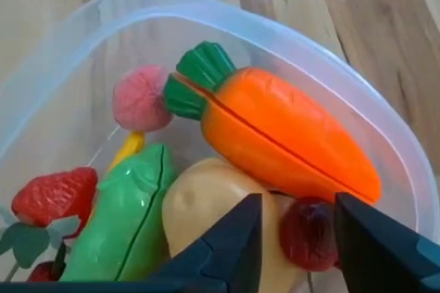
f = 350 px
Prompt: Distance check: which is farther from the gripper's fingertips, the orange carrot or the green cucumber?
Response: The green cucumber

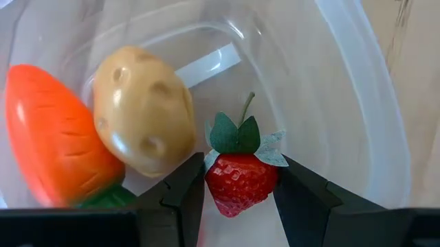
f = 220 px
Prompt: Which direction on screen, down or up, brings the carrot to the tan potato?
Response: Up

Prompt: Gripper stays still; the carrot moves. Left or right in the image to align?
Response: Right

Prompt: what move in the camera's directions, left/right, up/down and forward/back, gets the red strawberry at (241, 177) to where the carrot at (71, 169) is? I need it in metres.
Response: Left by 0.069 meters; up by 0.003 meters; forward by 0.003 meters

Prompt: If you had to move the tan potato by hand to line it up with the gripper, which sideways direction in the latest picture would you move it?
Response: Right

